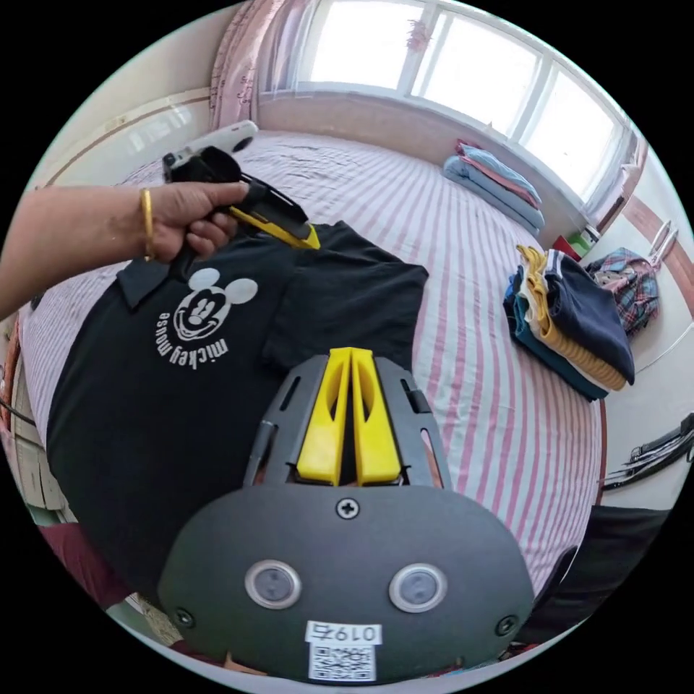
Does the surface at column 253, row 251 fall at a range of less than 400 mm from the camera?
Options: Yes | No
Yes
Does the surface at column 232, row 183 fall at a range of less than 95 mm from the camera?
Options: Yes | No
No
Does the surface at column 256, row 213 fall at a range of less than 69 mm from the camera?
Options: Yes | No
No
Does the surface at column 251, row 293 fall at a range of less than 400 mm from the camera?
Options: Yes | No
Yes
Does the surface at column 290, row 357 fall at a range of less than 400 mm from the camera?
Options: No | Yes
Yes
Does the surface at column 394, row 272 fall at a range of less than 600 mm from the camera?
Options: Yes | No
Yes
